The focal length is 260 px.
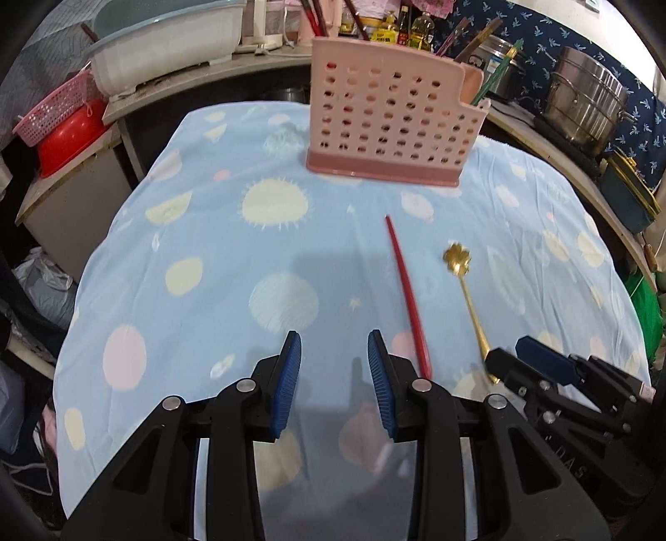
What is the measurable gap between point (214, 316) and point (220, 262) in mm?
44

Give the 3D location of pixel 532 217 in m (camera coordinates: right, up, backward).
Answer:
(0.273, 0.073, -0.269)

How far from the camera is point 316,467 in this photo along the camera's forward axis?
0.115 metres

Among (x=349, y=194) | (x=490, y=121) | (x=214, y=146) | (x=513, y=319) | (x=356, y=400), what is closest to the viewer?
(x=356, y=400)

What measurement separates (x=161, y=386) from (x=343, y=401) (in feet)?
0.387

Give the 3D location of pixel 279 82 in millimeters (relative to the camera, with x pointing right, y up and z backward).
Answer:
(-168, 578, -621)

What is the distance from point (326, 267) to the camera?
0.194 meters

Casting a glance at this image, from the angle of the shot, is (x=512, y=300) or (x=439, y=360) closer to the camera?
(x=439, y=360)

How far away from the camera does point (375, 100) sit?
0.637 ft

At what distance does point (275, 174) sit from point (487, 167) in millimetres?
297

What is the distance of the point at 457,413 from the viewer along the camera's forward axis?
67 millimetres

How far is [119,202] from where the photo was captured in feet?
1.505

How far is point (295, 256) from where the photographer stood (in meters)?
0.196

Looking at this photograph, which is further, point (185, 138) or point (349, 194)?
point (185, 138)

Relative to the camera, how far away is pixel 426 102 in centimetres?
19.1

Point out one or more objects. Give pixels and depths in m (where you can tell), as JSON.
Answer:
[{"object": "spoon", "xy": [466, 287], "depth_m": 0.195}, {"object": "pink perforated holder", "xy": [391, 121], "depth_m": 0.211}, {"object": "red chopstick", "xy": [406, 291], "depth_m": 0.186}, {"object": "red basin", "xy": [71, 137]}, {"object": "white dish rack", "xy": [167, 46]}]

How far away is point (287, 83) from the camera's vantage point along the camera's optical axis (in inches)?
25.20

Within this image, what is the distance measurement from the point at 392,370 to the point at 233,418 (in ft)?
0.190
